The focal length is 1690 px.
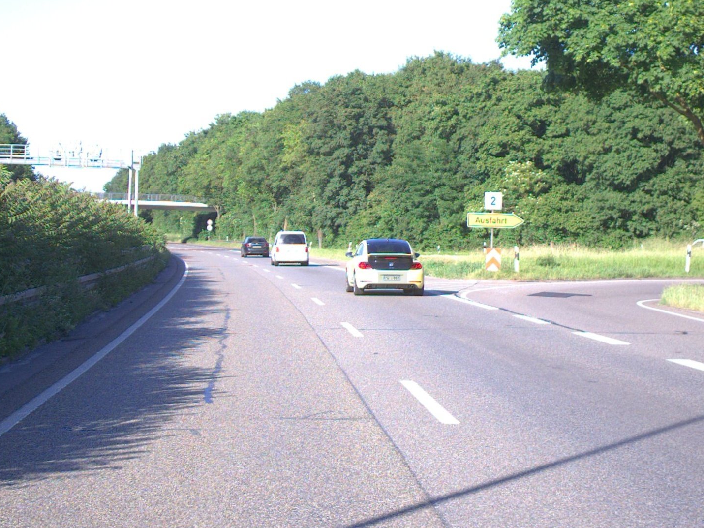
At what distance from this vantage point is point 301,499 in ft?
32.8

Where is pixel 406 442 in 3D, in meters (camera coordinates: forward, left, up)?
(12.81, -0.41, -1.34)

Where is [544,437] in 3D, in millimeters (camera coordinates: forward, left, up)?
(13178, -1498, -1341)

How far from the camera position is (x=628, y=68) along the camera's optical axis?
1678 inches

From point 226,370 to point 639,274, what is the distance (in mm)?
45539

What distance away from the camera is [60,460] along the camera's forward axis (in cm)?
1154

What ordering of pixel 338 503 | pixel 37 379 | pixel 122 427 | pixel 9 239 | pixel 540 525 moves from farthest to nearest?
pixel 9 239 → pixel 37 379 → pixel 122 427 → pixel 338 503 → pixel 540 525

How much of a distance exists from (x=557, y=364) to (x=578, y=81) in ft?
90.3

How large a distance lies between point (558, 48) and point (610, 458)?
1343 inches

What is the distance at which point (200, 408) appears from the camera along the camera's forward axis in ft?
49.7

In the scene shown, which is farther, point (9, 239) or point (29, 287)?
point (29, 287)

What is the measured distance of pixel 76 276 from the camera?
26.1 m

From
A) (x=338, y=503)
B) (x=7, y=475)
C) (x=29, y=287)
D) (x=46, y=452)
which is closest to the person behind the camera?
(x=338, y=503)

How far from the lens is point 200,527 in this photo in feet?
29.5

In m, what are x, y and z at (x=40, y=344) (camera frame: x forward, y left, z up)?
(21.20, 3.94, -1.01)

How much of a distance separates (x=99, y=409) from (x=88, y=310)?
1210 centimetres

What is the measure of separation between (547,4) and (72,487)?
34.8m

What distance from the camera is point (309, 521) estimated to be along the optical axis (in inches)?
358

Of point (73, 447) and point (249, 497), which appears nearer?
point (249, 497)

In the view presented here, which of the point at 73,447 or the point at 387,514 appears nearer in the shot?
the point at 387,514

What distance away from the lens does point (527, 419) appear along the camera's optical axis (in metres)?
14.6

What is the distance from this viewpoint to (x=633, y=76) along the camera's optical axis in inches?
1957

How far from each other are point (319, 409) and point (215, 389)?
83.6 inches
